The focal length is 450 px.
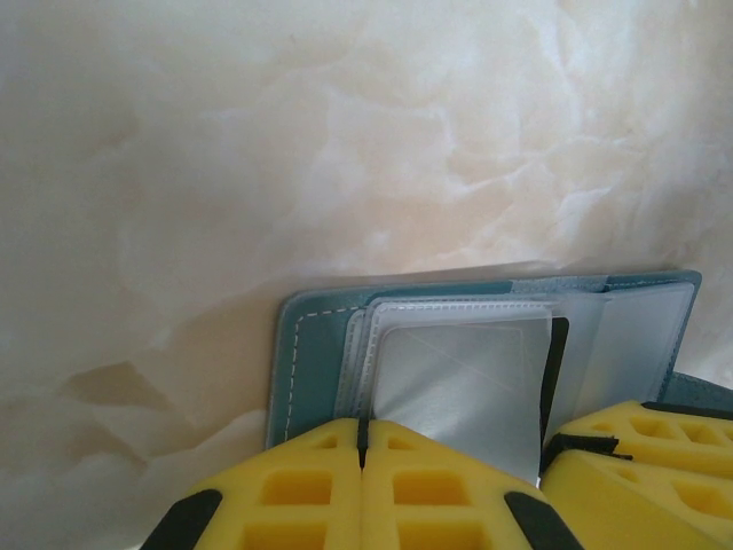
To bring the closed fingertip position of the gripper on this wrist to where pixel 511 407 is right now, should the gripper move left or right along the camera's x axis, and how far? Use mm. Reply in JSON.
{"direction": "right", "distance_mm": 38}

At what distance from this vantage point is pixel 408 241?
0.298 ft

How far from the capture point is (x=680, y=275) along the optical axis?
157mm

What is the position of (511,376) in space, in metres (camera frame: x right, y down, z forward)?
(0.037, 0.024, 0.110)

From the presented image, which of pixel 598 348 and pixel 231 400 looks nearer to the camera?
pixel 231 400

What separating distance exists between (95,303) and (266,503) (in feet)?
0.128

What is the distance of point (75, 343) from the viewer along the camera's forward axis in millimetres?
65

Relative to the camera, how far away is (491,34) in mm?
85

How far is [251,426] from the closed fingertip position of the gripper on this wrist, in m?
0.024

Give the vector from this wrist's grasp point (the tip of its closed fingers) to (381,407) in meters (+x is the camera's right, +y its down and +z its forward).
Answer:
(0.004, -0.007, 0.001)

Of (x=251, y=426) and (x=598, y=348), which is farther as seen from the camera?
(x=598, y=348)

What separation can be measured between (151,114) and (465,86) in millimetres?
57

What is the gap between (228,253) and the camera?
0.072 metres

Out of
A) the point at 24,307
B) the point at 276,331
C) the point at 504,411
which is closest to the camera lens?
the point at 24,307

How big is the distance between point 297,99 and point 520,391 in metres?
0.087

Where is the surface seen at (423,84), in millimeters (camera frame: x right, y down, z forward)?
(12, -35, 81)

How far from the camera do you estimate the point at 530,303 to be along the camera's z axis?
108mm

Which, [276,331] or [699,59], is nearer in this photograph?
[276,331]

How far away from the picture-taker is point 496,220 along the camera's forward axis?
10.2 centimetres

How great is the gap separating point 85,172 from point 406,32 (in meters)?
0.055

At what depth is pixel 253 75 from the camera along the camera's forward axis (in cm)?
6.6

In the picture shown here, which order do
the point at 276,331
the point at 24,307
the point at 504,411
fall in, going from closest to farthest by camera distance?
the point at 24,307 < the point at 276,331 < the point at 504,411

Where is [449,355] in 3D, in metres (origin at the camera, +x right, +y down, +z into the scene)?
(0.020, 0.017, 0.099)

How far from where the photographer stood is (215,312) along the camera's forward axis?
0.074 m

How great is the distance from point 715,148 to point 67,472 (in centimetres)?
19.3

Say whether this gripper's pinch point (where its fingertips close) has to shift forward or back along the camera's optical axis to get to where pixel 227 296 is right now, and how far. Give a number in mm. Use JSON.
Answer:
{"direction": "back", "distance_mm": 19}

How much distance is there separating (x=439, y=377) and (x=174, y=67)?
0.251 feet
